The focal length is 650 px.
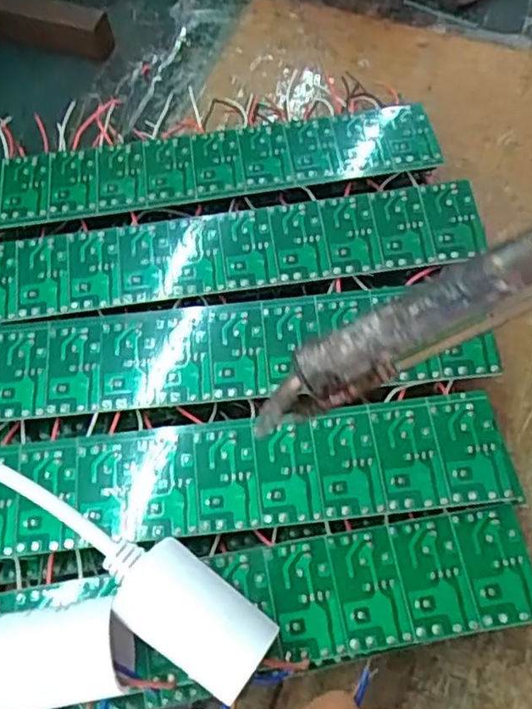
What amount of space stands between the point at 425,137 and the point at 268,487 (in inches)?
6.31

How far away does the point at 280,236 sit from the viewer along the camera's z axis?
0.257m

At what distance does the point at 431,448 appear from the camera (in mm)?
219

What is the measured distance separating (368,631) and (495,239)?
18.1 cm

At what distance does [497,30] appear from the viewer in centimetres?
34.2

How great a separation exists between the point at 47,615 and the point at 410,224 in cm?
18.8

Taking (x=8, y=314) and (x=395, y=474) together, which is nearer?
(x=395, y=474)

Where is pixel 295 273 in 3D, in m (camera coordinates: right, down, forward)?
(0.011, -0.031, 0.252)

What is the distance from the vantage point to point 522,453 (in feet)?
0.821

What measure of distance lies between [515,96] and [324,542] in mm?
241

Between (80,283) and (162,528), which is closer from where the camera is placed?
(162,528)

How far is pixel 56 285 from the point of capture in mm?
253

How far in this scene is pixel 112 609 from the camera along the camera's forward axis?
0.602 ft

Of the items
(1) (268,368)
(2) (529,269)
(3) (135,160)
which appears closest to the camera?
(2) (529,269)

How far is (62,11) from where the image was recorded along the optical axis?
0.335 metres

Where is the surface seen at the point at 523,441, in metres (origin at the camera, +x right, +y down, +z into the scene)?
(0.099, 0.034, 0.253)

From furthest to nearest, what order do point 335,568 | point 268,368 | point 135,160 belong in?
point 135,160, point 268,368, point 335,568

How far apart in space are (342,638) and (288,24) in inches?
11.92

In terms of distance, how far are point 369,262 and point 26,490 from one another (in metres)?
0.148

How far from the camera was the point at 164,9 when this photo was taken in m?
0.362

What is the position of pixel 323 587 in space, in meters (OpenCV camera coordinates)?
(0.018, 0.074, 0.206)

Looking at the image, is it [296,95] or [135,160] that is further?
[296,95]

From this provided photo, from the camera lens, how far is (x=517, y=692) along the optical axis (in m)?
0.218
